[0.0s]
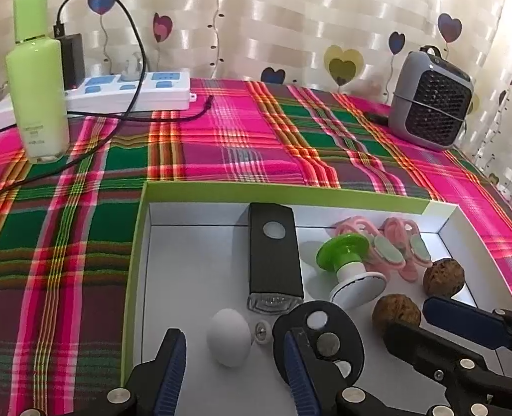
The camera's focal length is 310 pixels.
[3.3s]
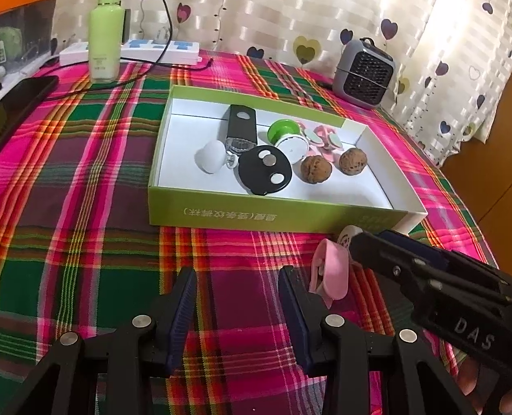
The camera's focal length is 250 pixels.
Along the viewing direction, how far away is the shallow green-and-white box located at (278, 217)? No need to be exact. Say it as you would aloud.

sixteen centimetres

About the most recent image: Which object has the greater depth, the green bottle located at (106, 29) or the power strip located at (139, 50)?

the power strip

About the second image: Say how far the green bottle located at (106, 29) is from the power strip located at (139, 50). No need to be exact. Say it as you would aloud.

eleven centimetres

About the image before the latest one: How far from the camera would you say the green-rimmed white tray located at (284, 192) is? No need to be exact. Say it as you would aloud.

eighteen centimetres

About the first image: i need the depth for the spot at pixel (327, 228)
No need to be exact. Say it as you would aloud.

twenty-one centimetres

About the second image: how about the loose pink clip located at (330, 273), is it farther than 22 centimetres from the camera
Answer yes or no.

no

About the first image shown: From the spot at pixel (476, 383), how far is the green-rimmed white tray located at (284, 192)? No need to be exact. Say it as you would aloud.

fourteen centimetres

